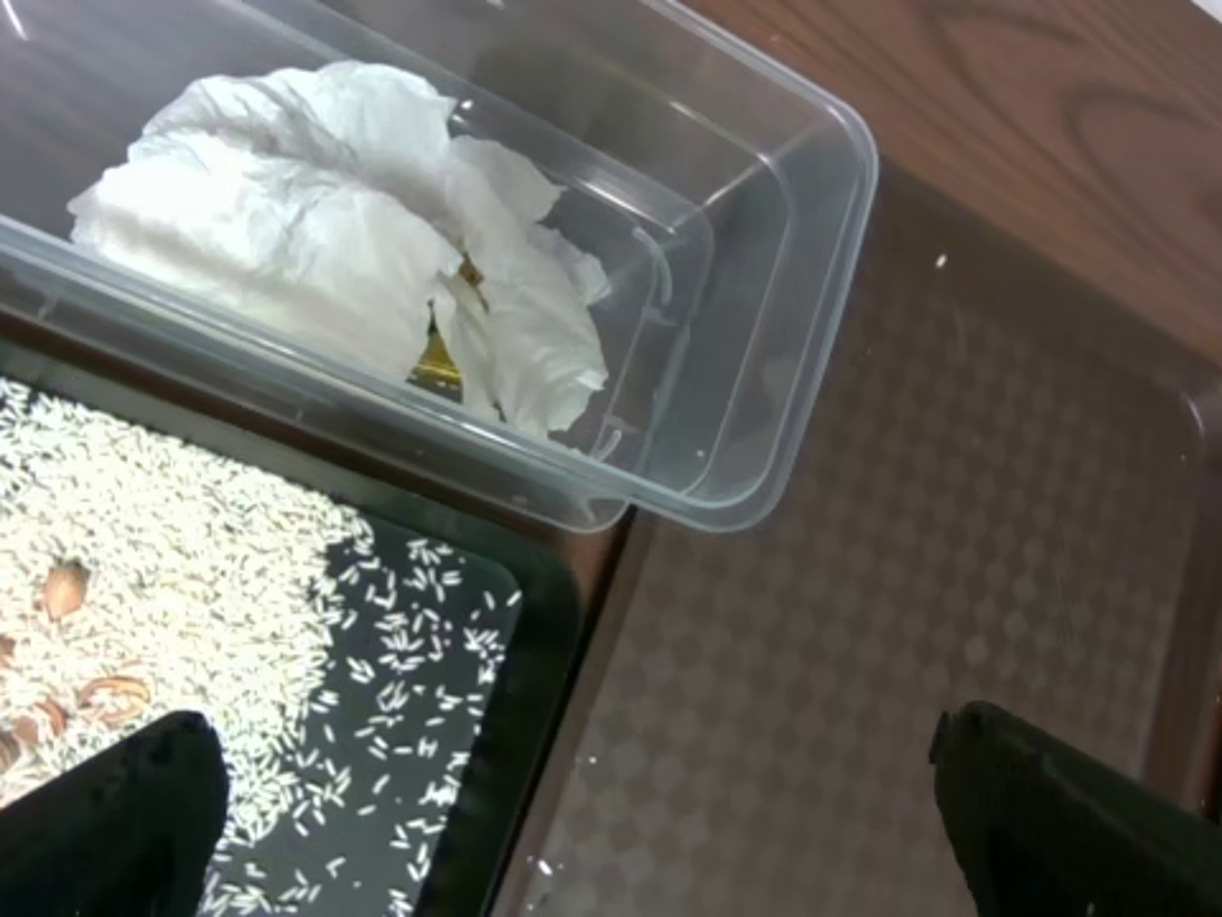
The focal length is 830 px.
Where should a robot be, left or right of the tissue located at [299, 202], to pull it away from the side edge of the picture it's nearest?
Right

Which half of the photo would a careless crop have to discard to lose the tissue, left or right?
Left

